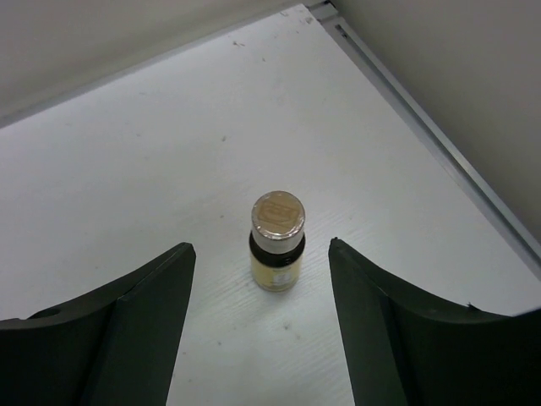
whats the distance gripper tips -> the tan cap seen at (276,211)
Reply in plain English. Right now, the tan cap seen at (276,211) is 3.0 cm from the gripper tips.
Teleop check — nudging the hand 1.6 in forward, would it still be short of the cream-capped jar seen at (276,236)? no
